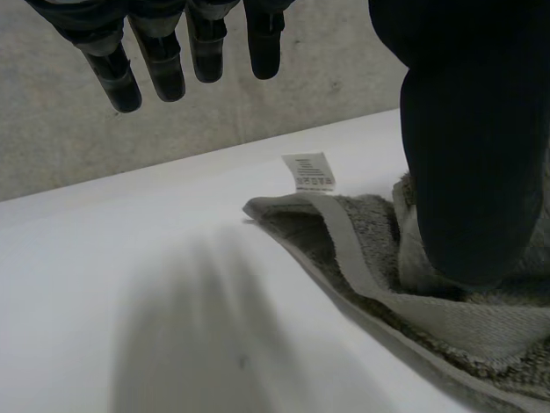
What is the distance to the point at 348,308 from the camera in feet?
0.70

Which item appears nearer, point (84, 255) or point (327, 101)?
point (84, 255)

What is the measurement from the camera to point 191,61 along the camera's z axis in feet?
1.95

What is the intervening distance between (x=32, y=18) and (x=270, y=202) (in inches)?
18.91

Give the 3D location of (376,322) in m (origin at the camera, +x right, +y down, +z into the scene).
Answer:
(0.058, 0.066, 0.195)

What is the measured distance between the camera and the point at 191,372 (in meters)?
0.19

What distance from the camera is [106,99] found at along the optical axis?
0.57 meters

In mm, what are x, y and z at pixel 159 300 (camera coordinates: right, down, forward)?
(-84, 68, 250)

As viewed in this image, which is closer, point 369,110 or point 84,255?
point 84,255

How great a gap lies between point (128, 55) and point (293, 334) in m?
0.54

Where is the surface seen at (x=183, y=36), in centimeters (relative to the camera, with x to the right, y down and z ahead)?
(-15.4, -28.6, 57.8)

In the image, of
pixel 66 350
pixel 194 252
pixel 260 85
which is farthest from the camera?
pixel 260 85

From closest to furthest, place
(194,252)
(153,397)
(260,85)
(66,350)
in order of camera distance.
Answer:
(153,397) < (66,350) < (194,252) < (260,85)

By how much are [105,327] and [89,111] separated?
1.486 ft

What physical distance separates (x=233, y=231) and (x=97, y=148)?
388mm

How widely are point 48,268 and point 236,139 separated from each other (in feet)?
1.36

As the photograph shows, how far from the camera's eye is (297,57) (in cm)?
65.9

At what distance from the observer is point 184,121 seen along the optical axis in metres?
0.62

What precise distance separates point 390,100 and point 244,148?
0.36 m

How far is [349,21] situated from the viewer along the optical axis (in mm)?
671

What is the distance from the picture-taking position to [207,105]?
2.067 ft

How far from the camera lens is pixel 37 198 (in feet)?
1.81

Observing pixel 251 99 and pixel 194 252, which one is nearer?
pixel 194 252
